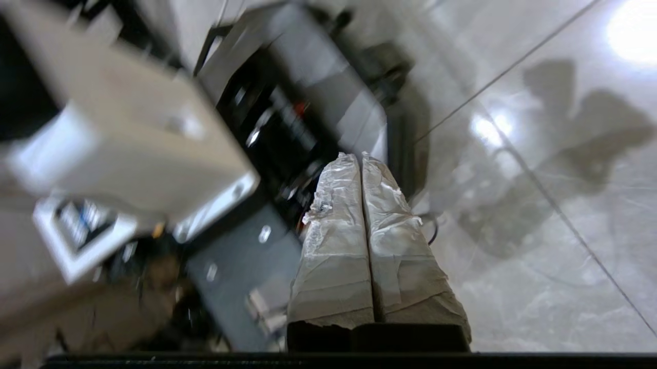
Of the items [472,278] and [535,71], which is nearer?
[535,71]

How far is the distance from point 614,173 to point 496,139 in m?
0.176

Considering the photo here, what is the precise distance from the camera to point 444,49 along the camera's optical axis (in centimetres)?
60.2

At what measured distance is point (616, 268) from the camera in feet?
1.719

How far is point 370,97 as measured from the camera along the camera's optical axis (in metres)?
0.457

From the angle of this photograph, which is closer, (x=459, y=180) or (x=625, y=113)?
(x=625, y=113)

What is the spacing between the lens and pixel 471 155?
0.624 metres

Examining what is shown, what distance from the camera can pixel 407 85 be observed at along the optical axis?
670 millimetres

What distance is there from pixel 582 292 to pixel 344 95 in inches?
20.85

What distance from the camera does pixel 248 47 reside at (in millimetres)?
586

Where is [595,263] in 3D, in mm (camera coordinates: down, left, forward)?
(130, -440, 541)

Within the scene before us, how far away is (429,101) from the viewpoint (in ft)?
2.121

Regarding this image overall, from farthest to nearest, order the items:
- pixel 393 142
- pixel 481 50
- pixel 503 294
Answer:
pixel 503 294 > pixel 481 50 > pixel 393 142

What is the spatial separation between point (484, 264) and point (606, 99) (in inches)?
14.35

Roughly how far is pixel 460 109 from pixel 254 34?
0.394 metres

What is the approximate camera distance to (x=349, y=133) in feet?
1.635

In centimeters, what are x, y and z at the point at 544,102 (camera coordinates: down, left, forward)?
(-13.3, -34.6, 52.7)

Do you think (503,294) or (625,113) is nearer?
(625,113)

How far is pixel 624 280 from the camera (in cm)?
52.1

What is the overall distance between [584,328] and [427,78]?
53.5 cm

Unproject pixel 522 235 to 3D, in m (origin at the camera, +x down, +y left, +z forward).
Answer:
(0.093, -0.355, 0.603)

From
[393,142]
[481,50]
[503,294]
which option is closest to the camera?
[393,142]

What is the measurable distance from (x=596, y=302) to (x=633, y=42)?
41.2 centimetres
